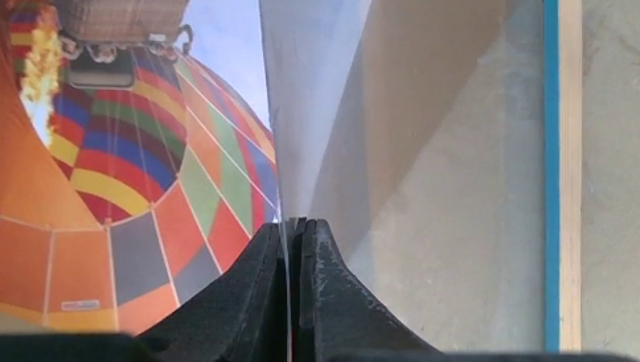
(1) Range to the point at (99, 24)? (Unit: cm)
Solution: About 34.7 centimetres
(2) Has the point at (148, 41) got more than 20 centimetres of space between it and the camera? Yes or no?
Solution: Yes
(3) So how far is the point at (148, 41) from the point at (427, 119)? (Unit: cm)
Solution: About 18.2 centimetres
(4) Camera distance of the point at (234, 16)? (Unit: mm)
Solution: About 346 millimetres
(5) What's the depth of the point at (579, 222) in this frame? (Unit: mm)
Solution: About 360 millimetres
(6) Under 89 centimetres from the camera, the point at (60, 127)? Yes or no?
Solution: Yes
